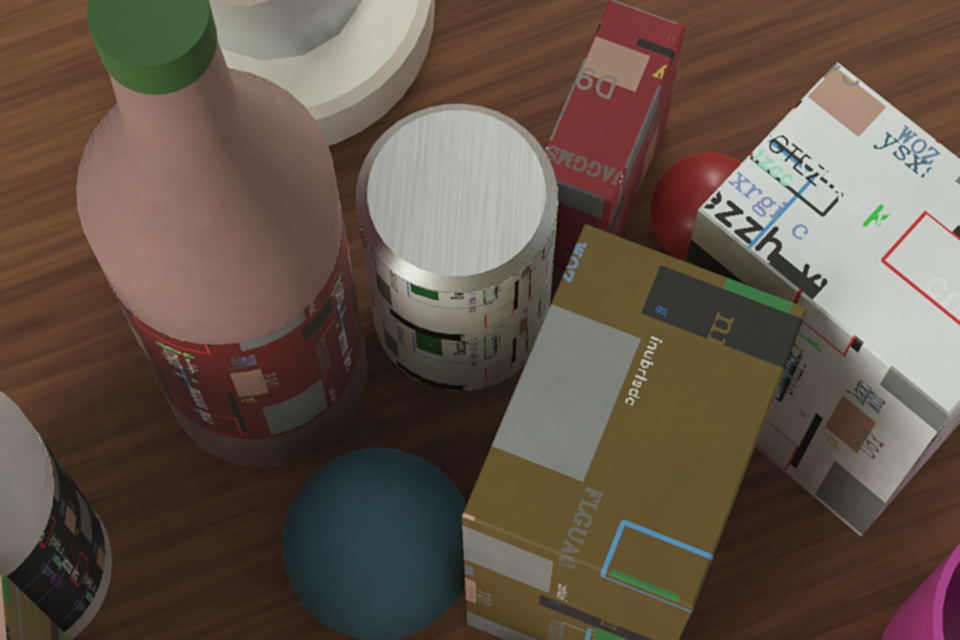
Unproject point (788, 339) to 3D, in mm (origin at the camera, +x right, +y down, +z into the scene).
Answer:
(91, 6, 648)

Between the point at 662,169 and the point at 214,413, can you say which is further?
the point at 662,169

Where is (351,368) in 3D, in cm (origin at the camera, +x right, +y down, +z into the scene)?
(-4.5, 1.7, 77.5)

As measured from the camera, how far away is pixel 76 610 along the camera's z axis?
2.532 feet

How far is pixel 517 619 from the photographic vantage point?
0.75m

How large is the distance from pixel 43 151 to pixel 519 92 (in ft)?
0.61

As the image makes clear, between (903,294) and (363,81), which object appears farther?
(363,81)

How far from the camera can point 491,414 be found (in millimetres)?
820

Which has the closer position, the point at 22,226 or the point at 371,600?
the point at 371,600

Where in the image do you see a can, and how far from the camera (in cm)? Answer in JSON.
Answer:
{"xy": [458, 244], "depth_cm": 71.1}

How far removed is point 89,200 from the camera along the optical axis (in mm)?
636

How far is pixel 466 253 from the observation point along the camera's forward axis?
71.0cm

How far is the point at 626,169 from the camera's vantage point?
760 millimetres

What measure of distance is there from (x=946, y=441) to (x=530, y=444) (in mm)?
238

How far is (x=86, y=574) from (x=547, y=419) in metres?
0.20

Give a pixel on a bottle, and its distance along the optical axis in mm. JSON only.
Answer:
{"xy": [221, 238], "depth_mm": 618}

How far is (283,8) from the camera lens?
78.9 centimetres

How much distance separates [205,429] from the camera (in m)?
0.78

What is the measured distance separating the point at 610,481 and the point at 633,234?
223 millimetres
